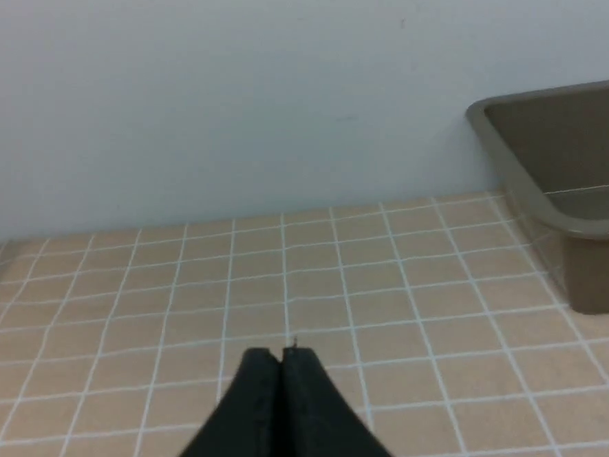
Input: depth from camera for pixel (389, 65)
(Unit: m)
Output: Roughly 0.542m
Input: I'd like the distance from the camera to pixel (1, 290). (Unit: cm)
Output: Roughly 53.9cm
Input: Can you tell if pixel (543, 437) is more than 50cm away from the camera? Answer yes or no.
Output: No
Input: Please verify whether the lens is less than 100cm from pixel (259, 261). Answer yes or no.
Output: Yes
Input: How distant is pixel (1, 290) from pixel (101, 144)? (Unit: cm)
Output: Roughly 16.0cm
